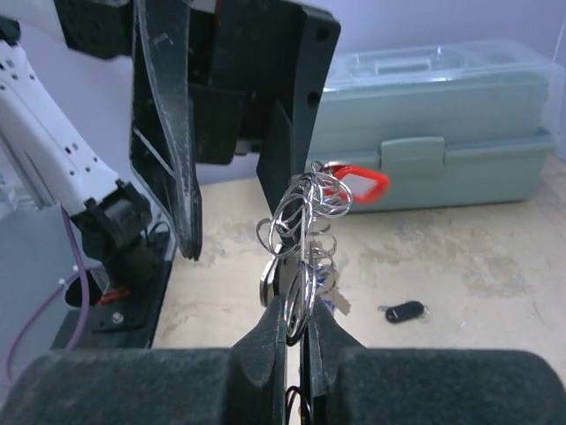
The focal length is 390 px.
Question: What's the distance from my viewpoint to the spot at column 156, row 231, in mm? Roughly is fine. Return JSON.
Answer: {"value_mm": 660}

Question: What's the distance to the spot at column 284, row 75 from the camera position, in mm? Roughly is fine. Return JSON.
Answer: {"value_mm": 207}

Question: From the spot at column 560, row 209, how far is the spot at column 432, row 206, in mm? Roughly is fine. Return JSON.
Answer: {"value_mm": 195}

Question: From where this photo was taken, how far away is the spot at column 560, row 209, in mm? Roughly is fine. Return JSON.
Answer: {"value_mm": 577}

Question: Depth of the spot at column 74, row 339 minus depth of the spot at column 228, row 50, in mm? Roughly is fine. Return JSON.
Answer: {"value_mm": 291}

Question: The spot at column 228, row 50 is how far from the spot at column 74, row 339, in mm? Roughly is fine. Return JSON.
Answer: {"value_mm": 443}

